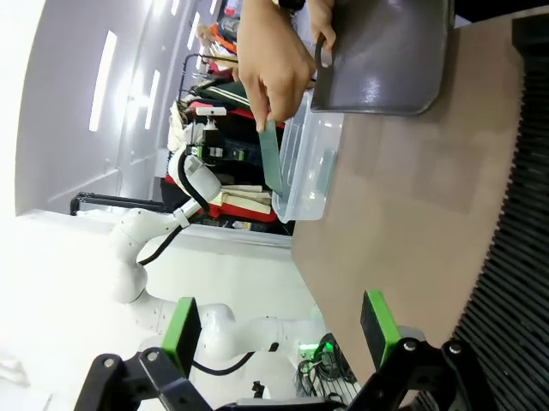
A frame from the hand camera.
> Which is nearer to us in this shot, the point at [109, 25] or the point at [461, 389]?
the point at [461, 389]
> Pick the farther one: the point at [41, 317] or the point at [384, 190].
the point at [41, 317]
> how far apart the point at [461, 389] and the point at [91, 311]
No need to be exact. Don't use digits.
two hundred forty-five centimetres
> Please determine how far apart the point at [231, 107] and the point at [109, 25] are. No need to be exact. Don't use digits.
two hundred seven centimetres
